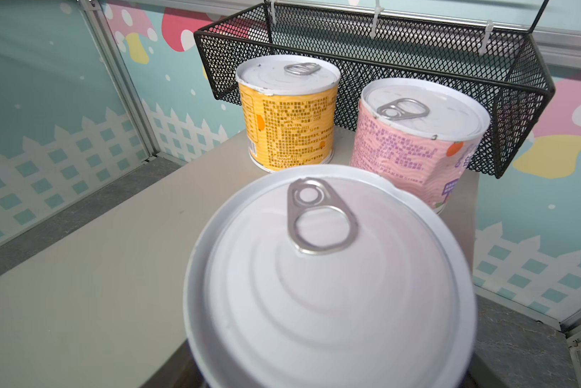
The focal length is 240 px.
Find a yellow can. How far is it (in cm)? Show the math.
Pixel: (288, 85)
Opposite edges: (244, 118), (335, 102)
Apparent size = sqrt((335 - 244)^2 + (118 - 102)^2) = 92 px
True size ≈ 6.5 cm
Distance = focal length * true size / apparent size = 240 * 6.5 / 92 = 17.0 cm
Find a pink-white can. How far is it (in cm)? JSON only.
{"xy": [421, 127], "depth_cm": 12.8}
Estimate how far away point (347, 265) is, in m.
0.065
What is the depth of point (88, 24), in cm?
59.4
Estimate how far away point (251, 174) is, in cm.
18.7
